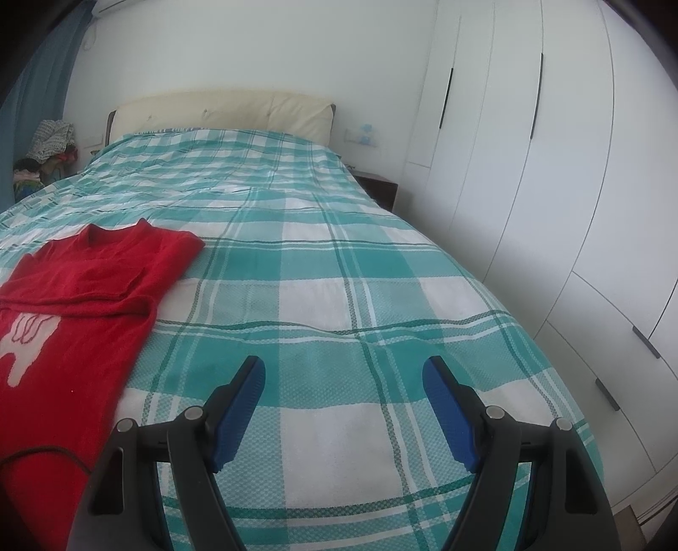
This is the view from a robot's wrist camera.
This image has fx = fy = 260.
(1) what's the real distance the spot at 161,140 to the headboard at 225,112
1) 63.3cm
2) 41.4cm
Solution: 2) 41.4cm
(2) What depth does the camera see the spot at 155,131 at?
1) 224.3cm
2) 103.6cm
Solution: 2) 103.6cm
(3) Distance from camera to the spot at 459,240 minus distance to the spot at 485,265: what is it?
1) 13.3cm
2) 9.3cm
3) 19.0cm
4) 27.2cm
Solution: 3) 19.0cm
